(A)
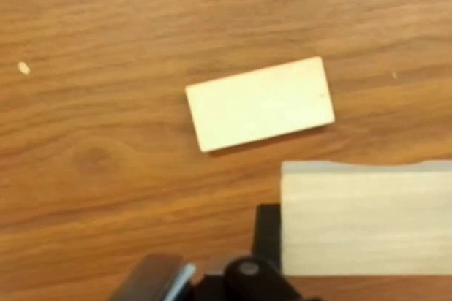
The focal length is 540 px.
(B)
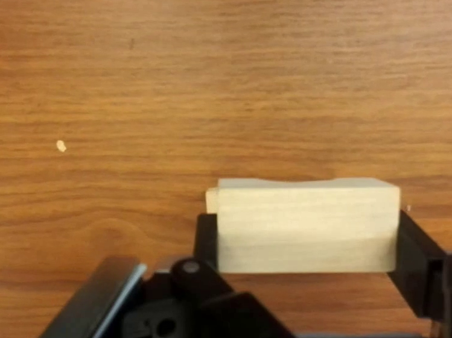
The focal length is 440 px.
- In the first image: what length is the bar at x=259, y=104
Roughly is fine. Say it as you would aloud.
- six centimetres
